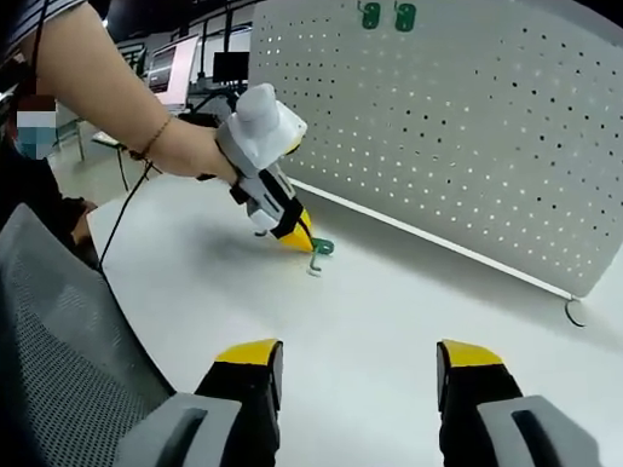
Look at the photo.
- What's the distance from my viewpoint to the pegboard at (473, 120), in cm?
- 24.6 centimeters
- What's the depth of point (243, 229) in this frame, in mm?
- 379 millimeters
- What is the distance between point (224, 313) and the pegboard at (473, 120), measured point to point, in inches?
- 14.5 inches
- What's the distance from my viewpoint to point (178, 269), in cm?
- 30.4 centimeters
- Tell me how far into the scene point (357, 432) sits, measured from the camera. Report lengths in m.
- 0.158 meters
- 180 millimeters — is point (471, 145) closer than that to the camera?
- No
